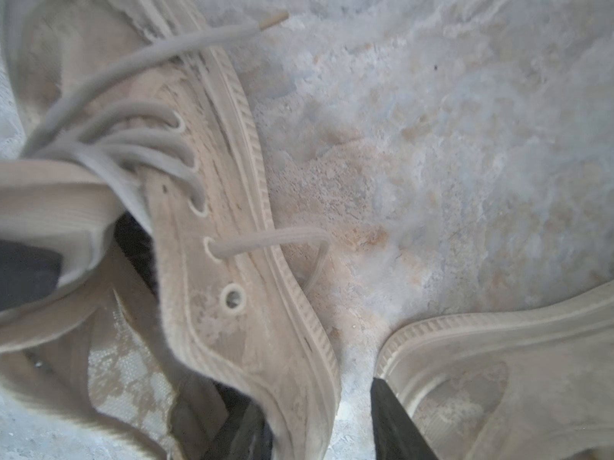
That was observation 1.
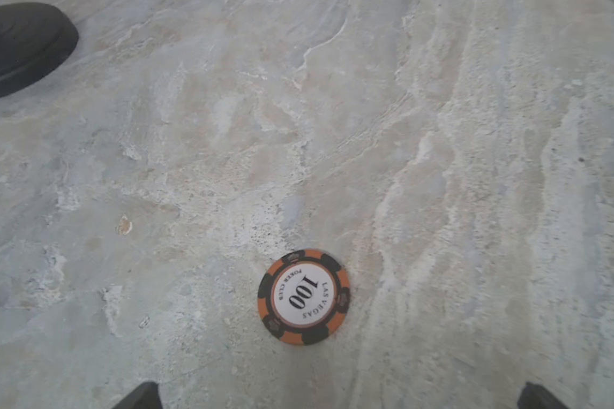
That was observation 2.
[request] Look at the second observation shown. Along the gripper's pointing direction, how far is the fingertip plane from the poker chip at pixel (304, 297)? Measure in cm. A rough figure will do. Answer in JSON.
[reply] {"estimate_cm": 6}
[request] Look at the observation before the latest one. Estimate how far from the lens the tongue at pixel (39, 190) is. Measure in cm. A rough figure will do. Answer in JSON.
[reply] {"estimate_cm": 7}
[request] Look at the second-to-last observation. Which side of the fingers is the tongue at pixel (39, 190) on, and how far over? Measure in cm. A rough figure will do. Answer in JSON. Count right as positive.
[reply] {"right_cm": -7}
